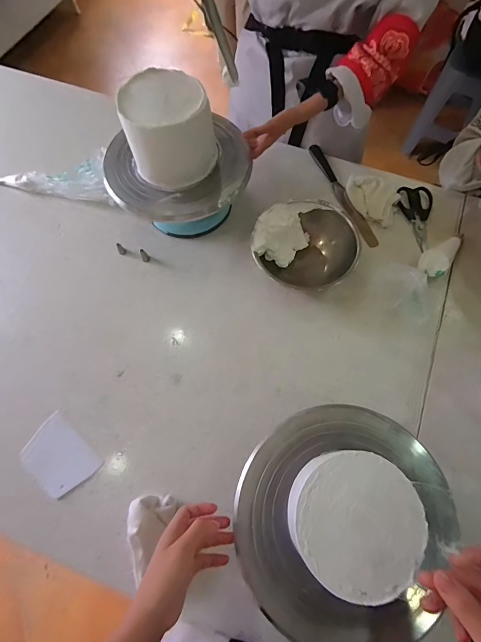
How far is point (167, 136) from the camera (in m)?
0.594
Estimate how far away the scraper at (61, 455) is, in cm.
61.7
